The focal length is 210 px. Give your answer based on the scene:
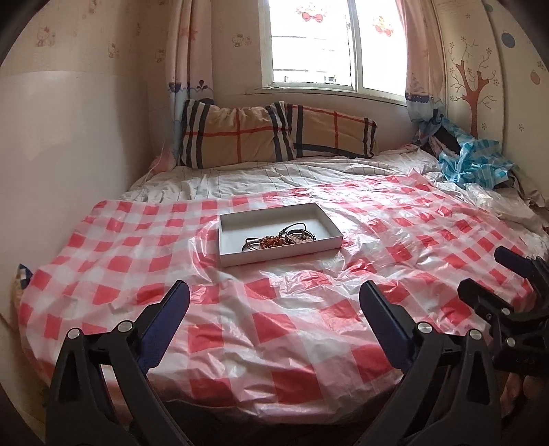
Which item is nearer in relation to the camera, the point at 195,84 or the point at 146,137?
the point at 195,84

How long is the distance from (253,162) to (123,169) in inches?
27.88

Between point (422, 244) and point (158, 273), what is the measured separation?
633 mm

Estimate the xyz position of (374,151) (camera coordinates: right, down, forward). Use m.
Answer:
(0.664, -0.471, 1.220)

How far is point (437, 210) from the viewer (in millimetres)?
589

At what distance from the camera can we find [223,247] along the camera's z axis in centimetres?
51.7

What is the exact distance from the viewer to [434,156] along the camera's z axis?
45.28 inches

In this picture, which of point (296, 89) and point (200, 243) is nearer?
point (200, 243)

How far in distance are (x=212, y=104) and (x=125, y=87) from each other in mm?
553

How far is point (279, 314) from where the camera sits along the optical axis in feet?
1.05

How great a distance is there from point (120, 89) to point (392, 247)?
1.37m

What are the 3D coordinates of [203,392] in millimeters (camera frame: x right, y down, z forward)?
(-91, 222, 200)

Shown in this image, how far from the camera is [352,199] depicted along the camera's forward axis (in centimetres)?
73.7

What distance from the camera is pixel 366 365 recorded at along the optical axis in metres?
0.21

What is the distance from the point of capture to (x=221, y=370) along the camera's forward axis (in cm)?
22.6

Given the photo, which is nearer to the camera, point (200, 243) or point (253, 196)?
point (200, 243)

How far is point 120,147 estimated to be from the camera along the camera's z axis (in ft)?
2.73
